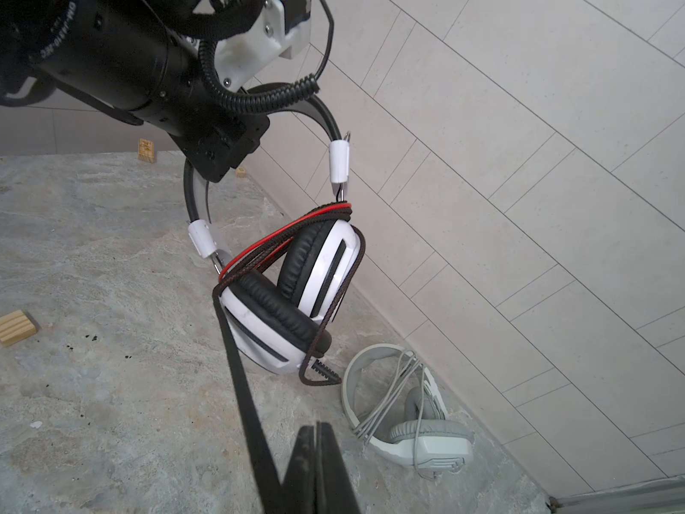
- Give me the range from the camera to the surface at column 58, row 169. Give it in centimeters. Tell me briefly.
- Depth: 47.3 centimetres.
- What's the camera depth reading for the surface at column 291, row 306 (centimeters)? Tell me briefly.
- The camera is 22.1 centimetres from the surface at column 291, row 306.
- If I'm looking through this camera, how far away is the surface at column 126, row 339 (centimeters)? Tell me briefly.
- 36.4 centimetres from the camera.
